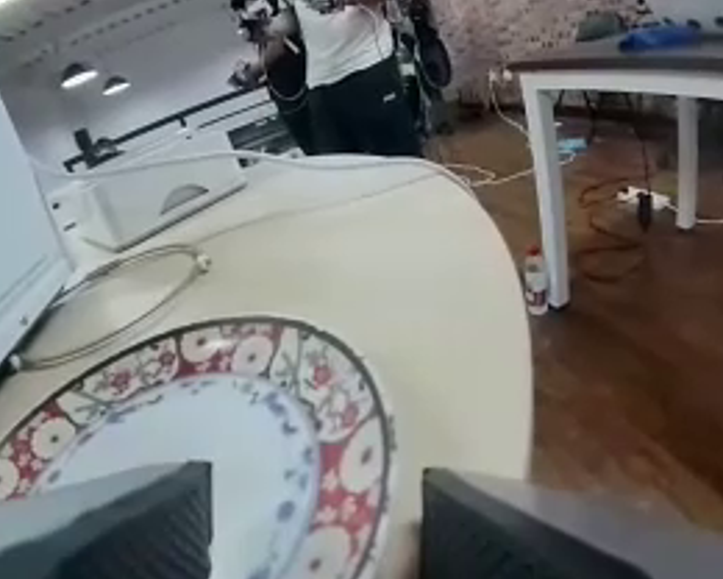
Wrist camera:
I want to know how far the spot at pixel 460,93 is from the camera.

416.4 centimetres.

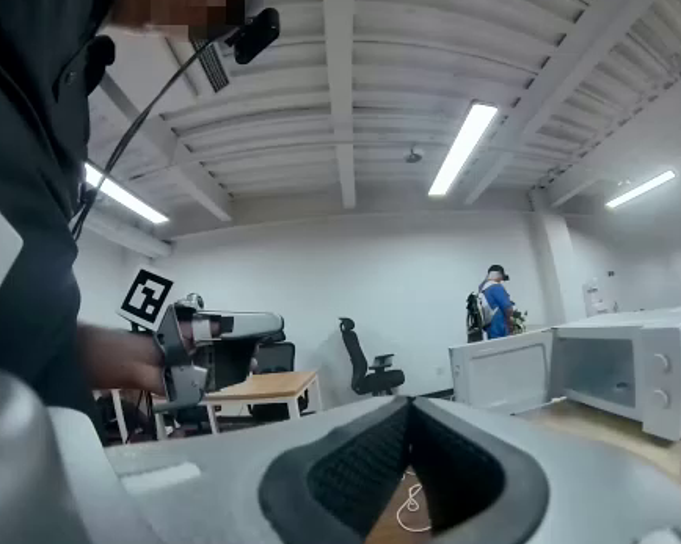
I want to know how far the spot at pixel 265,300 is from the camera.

311.3 centimetres.

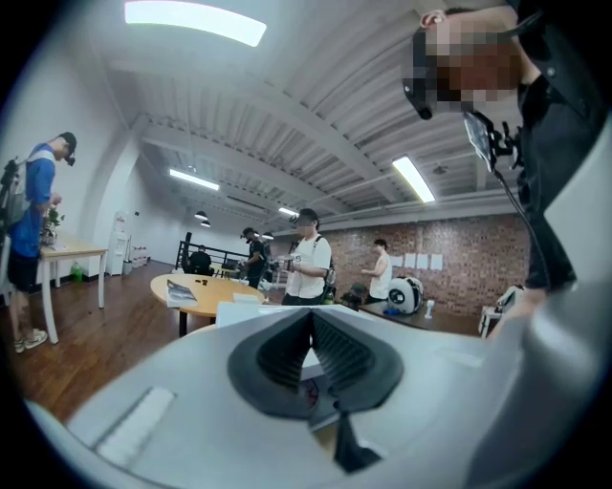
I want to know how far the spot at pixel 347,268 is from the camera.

389.9 centimetres.

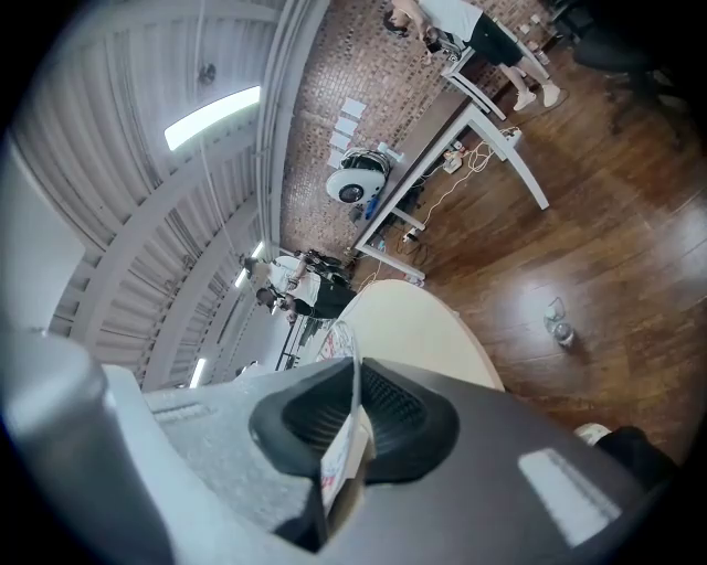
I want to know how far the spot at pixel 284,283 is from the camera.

164.6 centimetres.

